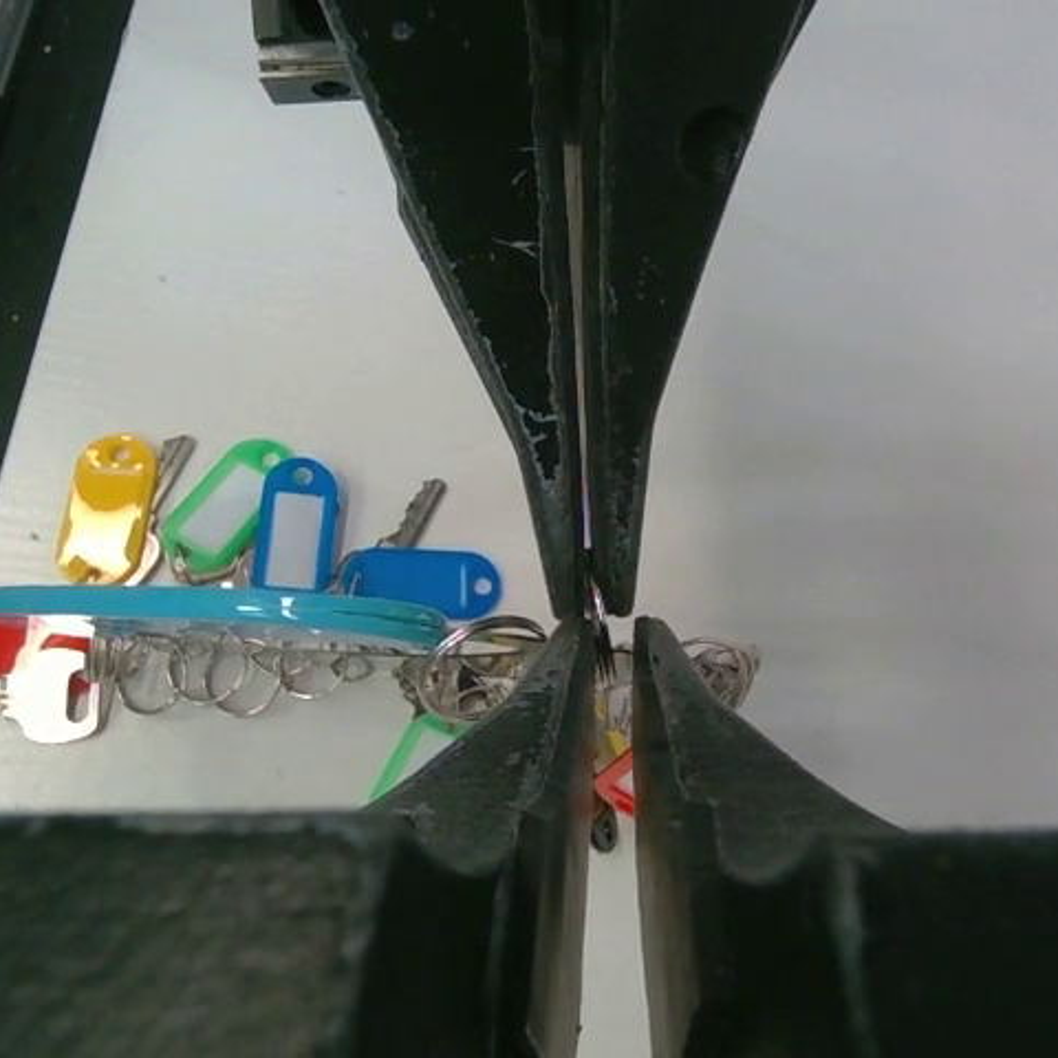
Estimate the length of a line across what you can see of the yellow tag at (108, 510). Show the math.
Real size ≈ 2.3 cm
Opposite edges: (68, 502), (148, 518)
Apparent size = √((148 − 68)² + (518 − 502)²) = 82 px
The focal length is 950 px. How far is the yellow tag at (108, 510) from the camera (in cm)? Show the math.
Depth = focal length × real size ÷ apparent size = 950 × 2.3 ÷ 82 = 26.6 cm
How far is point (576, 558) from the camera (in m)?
0.145
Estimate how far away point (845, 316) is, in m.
0.386
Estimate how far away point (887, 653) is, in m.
0.334
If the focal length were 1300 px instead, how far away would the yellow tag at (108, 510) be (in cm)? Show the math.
Depth = focal length × real size ÷ apparent size = 1300 × 2.3 ÷ 82 = 36.5 cm
